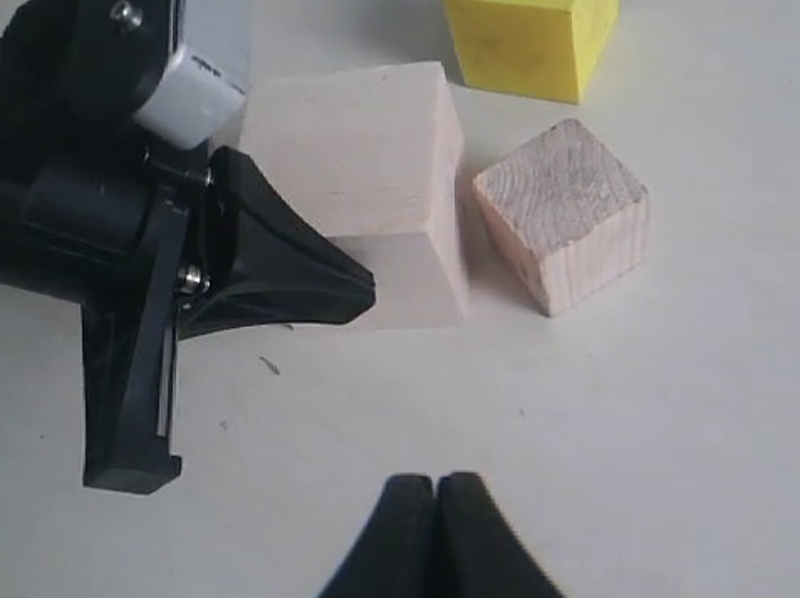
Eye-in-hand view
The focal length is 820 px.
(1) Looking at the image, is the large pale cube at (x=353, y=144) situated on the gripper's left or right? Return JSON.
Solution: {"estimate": "left"}
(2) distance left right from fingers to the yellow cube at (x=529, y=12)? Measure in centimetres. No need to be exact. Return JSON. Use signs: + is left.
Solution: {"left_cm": -5}
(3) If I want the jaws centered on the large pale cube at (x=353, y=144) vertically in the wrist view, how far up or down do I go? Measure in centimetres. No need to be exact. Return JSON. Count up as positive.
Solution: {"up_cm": 2}
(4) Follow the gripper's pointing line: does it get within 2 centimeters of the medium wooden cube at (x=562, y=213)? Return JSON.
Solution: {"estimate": false}
